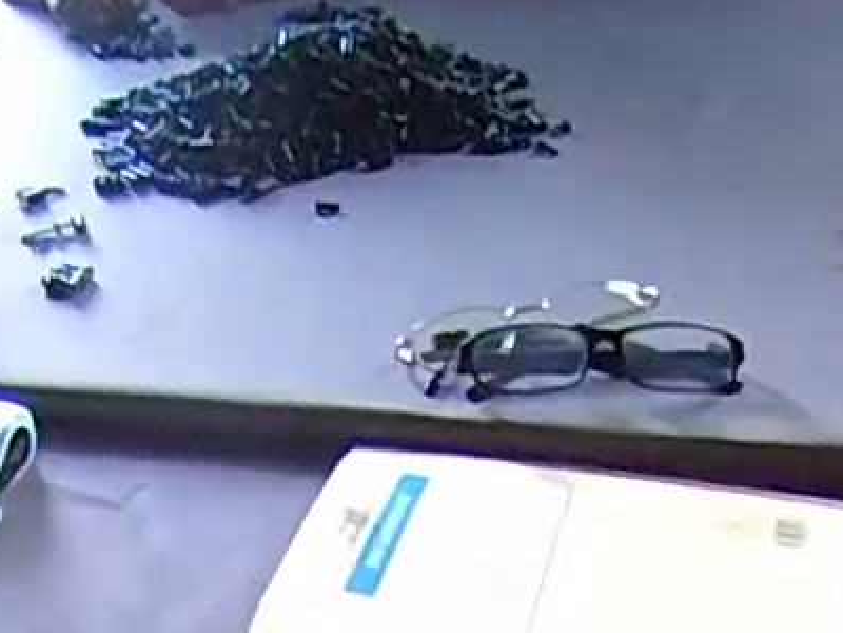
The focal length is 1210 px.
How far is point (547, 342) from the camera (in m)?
0.57
